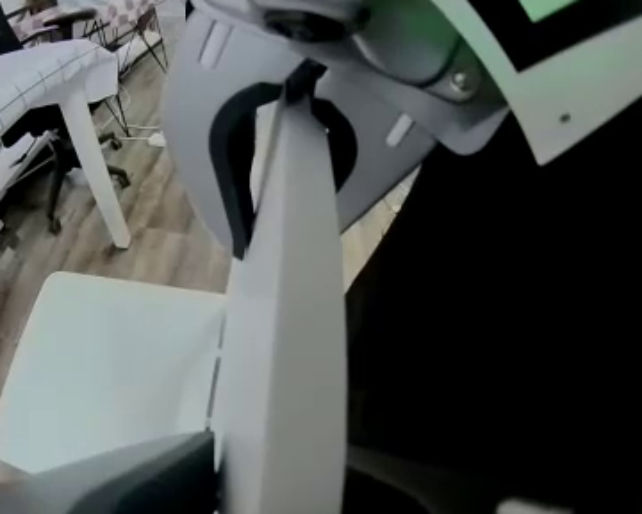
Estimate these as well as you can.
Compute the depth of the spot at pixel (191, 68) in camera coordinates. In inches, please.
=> about 2.9 inches
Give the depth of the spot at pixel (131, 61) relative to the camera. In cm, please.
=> about 169.9 centimeters
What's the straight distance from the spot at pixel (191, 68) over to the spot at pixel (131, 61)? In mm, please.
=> about 2731 millimeters
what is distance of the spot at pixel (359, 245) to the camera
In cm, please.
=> about 130.0 centimeters
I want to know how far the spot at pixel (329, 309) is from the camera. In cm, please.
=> about 8.3 centimeters
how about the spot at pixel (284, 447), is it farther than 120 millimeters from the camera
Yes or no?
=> no
